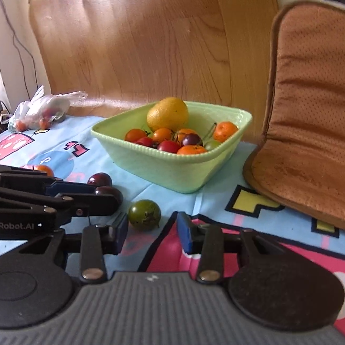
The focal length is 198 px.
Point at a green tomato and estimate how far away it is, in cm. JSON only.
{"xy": [144, 214], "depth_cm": 15.5}
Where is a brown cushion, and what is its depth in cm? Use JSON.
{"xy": [315, 132], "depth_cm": 21.1}
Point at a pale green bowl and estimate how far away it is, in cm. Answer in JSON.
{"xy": [169, 172], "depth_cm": 18.2}
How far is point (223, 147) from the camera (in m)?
0.164
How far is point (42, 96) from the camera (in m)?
0.498
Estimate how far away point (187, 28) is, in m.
0.259
